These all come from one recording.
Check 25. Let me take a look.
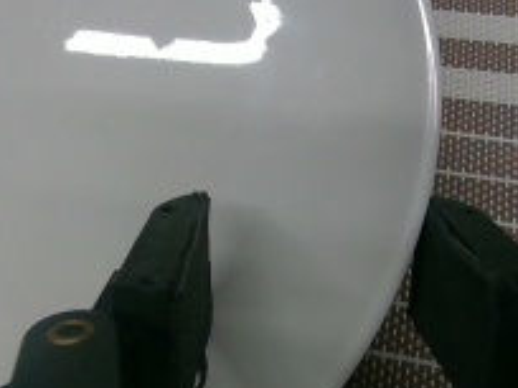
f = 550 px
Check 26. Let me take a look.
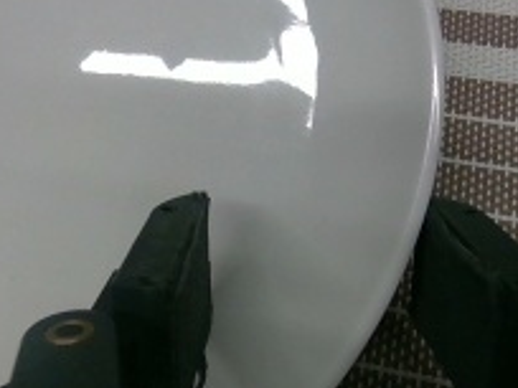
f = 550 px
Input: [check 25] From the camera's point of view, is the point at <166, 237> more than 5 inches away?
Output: No.
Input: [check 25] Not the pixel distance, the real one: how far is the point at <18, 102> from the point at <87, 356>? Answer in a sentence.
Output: The real-world distance between the point at <18, 102> and the point at <87, 356> is approximately 3.6 inches.
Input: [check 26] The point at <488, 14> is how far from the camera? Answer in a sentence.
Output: The camera sees the point at <488, 14> at a depth of 5.9 inches.
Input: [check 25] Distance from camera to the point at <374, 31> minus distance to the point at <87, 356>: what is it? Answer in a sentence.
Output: Measured from the camera, the point at <374, 31> sits behind the point at <87, 356> by 1.7 inches.
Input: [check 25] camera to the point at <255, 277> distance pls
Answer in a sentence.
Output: Measured from the camera, the point at <255, 277> is 3.8 inches away.
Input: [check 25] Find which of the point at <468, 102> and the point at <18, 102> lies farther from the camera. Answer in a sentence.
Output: Between the point at <468, 102> and the point at <18, 102>, the one lying at greater depth is the point at <468, 102>.
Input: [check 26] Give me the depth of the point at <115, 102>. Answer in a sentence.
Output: The distance from the camera to the point at <115, 102> is 5.2 inches.
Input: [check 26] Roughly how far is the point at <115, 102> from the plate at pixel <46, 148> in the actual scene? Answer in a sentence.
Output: The plate at pixel <46, 148> lies at a distance from the point at <115, 102> of about 0.8 inches.
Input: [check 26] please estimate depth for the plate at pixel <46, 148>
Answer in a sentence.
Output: The z-distance from the camera to the plate at pixel <46, 148> is 5.1 inches.
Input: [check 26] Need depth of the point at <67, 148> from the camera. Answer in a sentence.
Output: The scene depth at the point at <67, 148> is 5.1 inches.
